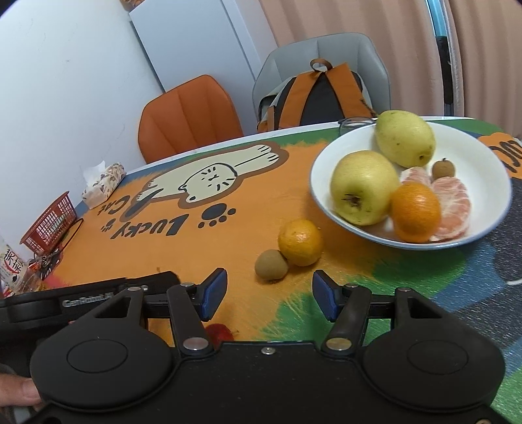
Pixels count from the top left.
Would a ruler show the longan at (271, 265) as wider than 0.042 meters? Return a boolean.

False

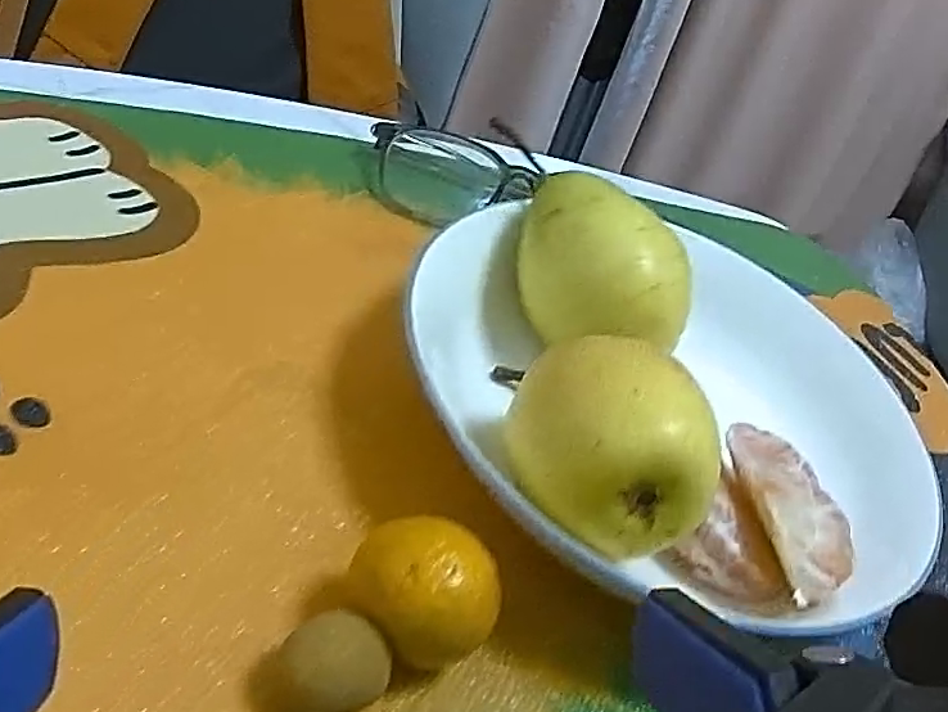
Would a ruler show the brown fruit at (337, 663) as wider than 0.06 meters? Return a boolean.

False

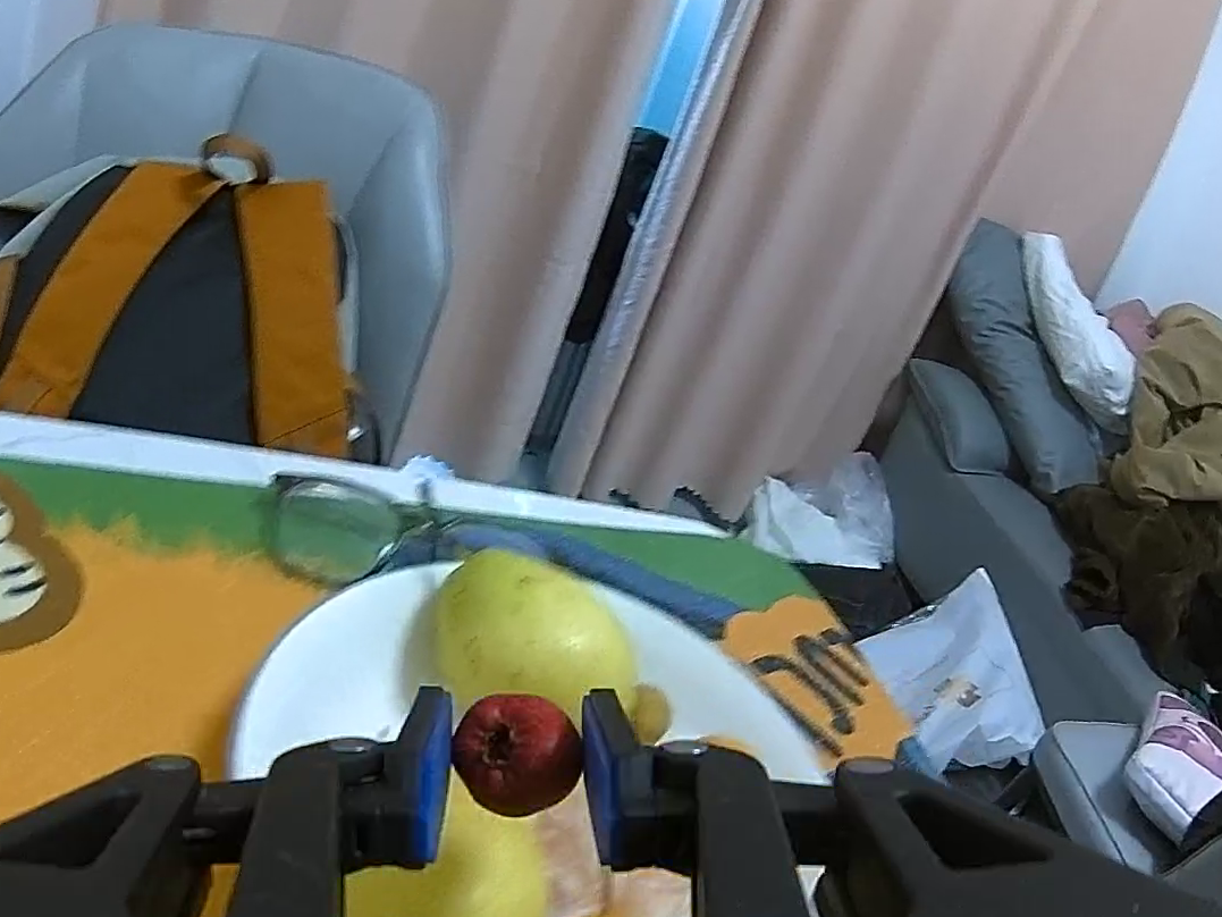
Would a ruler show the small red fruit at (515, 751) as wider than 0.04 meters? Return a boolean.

False

